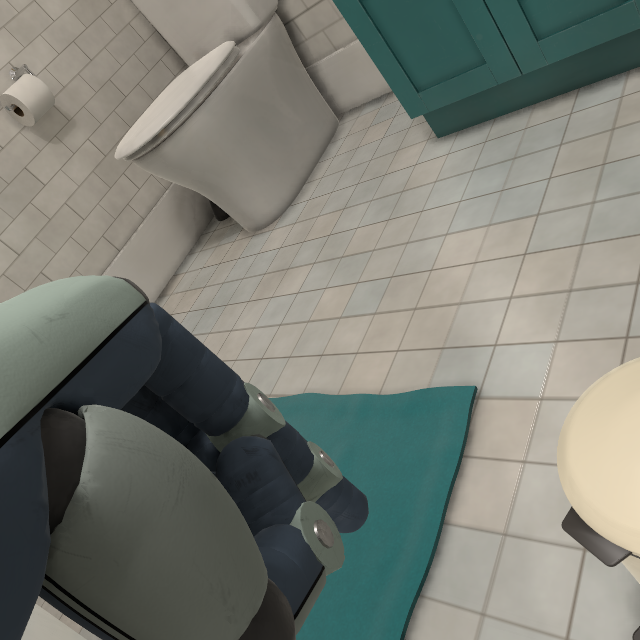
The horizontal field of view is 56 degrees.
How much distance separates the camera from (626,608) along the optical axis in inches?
24.50

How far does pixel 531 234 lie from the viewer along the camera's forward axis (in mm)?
1091

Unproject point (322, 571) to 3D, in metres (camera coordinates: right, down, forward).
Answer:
(0.000, 0.046, 0.111)

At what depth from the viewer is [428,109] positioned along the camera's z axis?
4.724ft

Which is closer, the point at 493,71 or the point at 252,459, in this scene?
the point at 252,459

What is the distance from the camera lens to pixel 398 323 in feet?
3.825

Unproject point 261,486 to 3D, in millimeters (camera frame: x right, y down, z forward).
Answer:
(-11, 32, 117)

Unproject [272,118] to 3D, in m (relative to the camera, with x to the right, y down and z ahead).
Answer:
(-0.143, -0.608, 1.827)

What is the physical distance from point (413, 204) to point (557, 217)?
41.1 centimetres

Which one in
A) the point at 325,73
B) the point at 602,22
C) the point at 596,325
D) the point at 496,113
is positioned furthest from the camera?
the point at 325,73

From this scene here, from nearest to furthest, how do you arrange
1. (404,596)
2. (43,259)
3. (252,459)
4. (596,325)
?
(252,459)
(404,596)
(596,325)
(43,259)

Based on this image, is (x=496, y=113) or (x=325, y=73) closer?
(x=496, y=113)

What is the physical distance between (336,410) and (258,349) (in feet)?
1.291

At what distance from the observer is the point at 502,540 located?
2.470 feet

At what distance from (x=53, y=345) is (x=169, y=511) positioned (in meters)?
0.029

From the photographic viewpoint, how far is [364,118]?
197.8 cm

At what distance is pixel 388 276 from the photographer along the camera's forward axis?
129.2cm

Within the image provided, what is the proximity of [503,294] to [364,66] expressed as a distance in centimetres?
119.1

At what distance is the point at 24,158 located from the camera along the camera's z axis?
72.02 inches

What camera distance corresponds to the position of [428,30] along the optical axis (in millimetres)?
1289

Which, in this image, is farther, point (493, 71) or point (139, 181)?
point (139, 181)

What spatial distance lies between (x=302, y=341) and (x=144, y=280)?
0.928m

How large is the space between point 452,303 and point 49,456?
1068 mm
